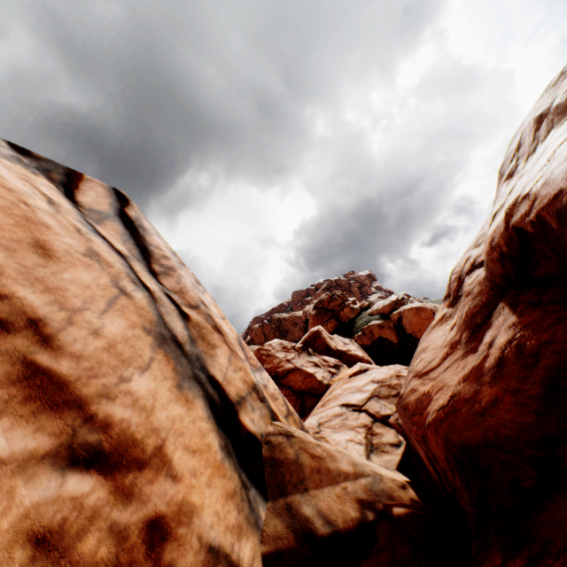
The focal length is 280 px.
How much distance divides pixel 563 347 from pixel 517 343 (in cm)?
66

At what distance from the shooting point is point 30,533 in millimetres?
2816

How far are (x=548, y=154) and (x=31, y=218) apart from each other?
32.1 ft

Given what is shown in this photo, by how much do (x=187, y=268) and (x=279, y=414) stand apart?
19.8 ft

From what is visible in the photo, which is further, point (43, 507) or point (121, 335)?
point (121, 335)

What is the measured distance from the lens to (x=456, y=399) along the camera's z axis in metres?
6.12

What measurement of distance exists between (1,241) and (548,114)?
47.3 ft

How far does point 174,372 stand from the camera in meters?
5.92

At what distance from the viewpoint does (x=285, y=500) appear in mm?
6121

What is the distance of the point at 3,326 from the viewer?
3674 mm

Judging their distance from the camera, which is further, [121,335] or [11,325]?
[121,335]

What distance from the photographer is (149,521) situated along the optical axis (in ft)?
12.6

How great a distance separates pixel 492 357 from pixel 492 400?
83cm

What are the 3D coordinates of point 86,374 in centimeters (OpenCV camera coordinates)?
(-296, 136, 426)

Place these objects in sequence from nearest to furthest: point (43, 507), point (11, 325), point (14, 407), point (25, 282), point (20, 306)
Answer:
point (43, 507), point (14, 407), point (11, 325), point (20, 306), point (25, 282)

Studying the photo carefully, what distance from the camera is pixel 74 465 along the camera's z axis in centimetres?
348

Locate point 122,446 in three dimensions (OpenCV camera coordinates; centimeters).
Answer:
(-233, 237, 411)

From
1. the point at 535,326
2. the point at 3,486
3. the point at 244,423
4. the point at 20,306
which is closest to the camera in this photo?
the point at 3,486

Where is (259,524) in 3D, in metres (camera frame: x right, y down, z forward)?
(-0.48, 4.72, 5.54)

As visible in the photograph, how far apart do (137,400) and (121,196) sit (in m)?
6.78

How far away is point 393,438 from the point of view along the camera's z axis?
10.7 m

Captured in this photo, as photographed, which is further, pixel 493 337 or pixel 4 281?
pixel 493 337

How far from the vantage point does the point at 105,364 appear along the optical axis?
4633 millimetres
